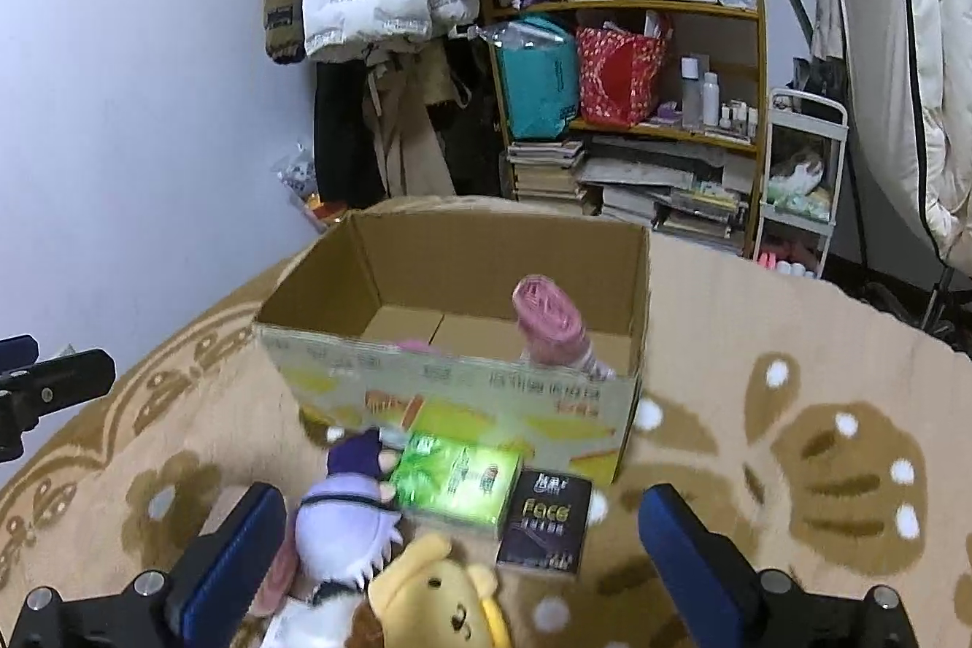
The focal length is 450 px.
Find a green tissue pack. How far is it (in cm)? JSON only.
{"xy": [446, 481], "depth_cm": 26.4}
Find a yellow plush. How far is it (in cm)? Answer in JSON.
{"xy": [446, 636], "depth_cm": 18.7}
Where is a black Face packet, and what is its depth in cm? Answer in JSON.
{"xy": [546, 514], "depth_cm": 24.7}
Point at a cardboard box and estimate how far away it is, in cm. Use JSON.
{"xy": [433, 277], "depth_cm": 38.5}
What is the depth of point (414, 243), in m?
0.363
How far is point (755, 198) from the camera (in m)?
0.843
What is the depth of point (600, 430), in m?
0.235
